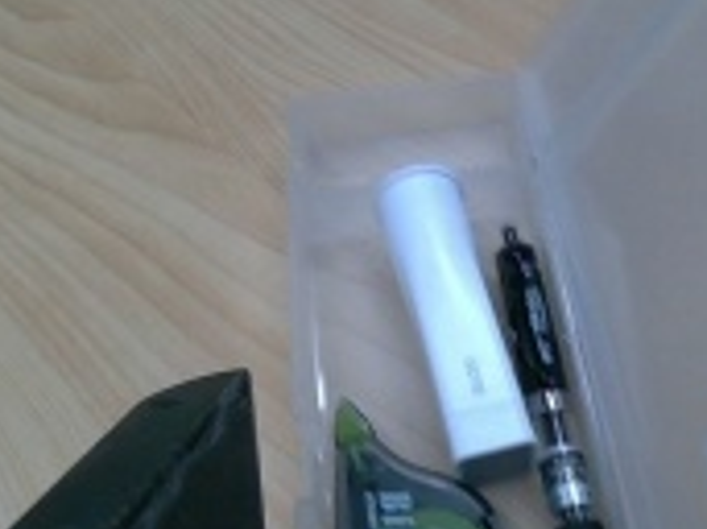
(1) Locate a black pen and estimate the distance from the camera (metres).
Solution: x=568, y=498, 0.197 m
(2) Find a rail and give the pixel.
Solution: I don't see a rail.
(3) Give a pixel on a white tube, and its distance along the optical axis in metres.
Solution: x=452, y=316, 0.226 m
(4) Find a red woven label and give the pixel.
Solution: I'd need a view that shows the red woven label, and this one doesn't.
